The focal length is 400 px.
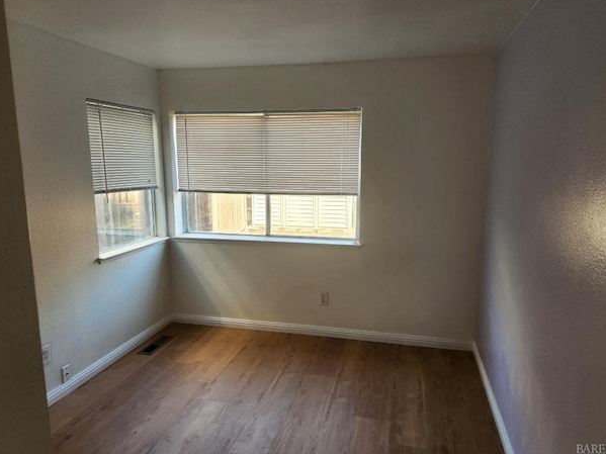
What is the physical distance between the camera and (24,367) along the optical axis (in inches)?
48.1

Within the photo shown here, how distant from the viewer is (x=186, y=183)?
375 cm

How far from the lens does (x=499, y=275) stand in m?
2.53

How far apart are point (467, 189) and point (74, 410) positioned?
10.4ft

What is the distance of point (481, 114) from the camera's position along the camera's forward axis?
119 inches

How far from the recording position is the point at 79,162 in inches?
108

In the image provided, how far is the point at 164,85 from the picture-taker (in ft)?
11.7

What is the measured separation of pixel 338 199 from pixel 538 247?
189 centimetres

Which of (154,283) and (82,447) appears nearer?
(82,447)

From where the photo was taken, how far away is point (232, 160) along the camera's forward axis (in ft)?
11.8

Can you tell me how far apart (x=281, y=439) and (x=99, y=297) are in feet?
5.60

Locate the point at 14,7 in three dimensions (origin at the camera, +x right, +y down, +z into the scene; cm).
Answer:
(-147, -112, 205)

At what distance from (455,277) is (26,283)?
295cm

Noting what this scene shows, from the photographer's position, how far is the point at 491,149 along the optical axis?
2.95m

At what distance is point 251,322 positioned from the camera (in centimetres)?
380

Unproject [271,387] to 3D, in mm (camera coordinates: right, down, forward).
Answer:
(-222, 1137, 2843)

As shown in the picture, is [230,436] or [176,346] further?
[176,346]

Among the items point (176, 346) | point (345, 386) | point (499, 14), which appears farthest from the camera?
point (176, 346)

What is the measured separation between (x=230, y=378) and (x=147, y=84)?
8.24 feet

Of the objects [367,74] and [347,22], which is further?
[367,74]

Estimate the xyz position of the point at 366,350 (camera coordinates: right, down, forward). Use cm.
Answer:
(54, 104, 340)

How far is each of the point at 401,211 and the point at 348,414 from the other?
1.59 m

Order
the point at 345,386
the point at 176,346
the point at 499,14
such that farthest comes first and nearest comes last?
the point at 176,346 > the point at 345,386 > the point at 499,14
